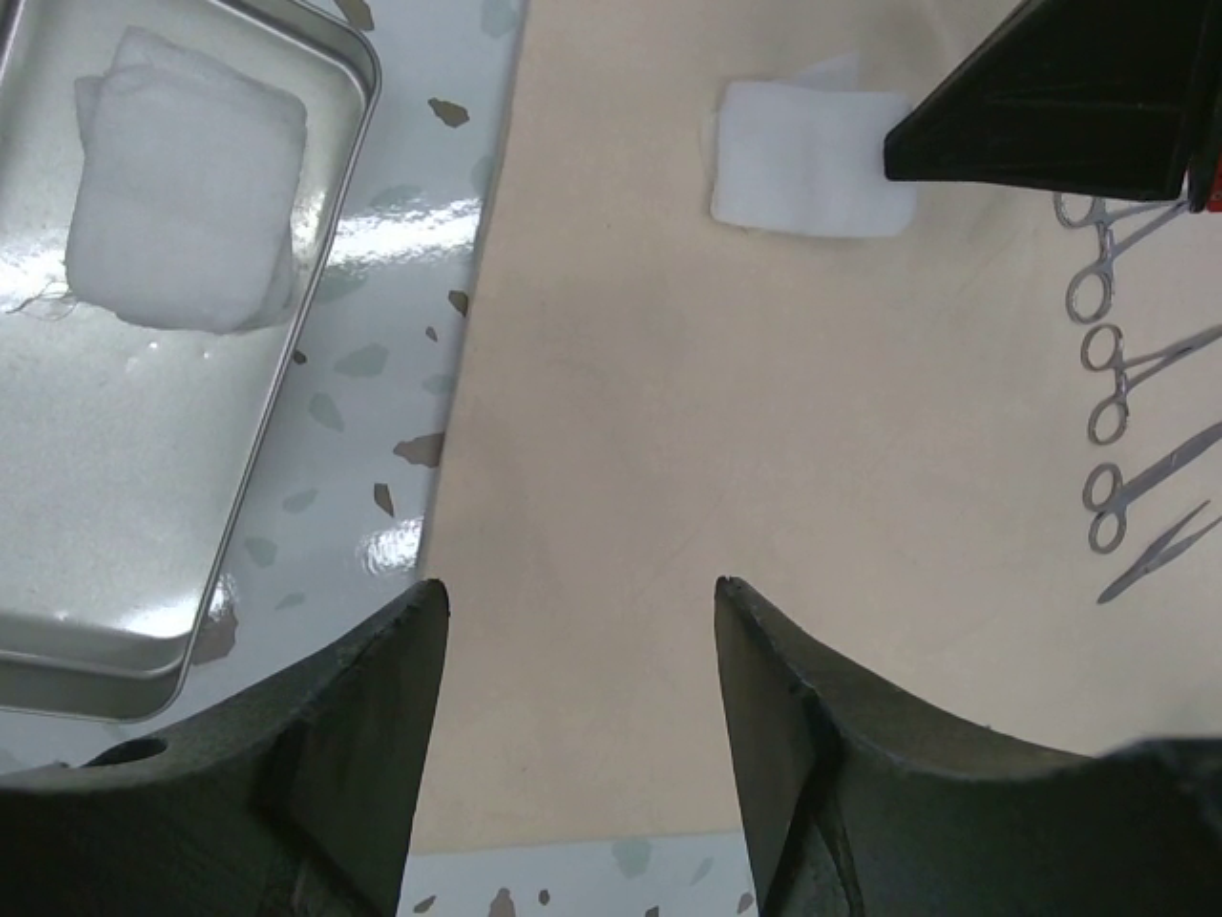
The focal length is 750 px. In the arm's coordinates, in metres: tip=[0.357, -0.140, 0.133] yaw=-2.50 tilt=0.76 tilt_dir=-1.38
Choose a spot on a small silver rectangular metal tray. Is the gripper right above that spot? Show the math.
Small silver rectangular metal tray: at (134, 425)
Where the gripper would land: (463, 479)
Gap right in the image ≈ -0.095 m
Gap up in the image ≈ 0.023 m
Image right, in the arm's axes = (cos(yaw), sin(yaw)) = (cos(-2.50), sin(-2.50)) = (-0.801, -0.598)
Image up, in the arm's axes = (-sin(yaw), cos(yaw)) = (0.598, -0.801)
Move = gap right × image right + gap up × image up = -0.095 × (-0.801, -0.598) + 0.023 × (0.598, -0.801) = (0.090, 0.038) m
New position = tip + move = (0.357, -0.140) + (0.090, 0.038) = (0.447, -0.102) m
Length of the move = √(0.090² + 0.038²) = 0.098 m
Lined up (within 0.02 m)? 0.098 ≥ 0.02, so no
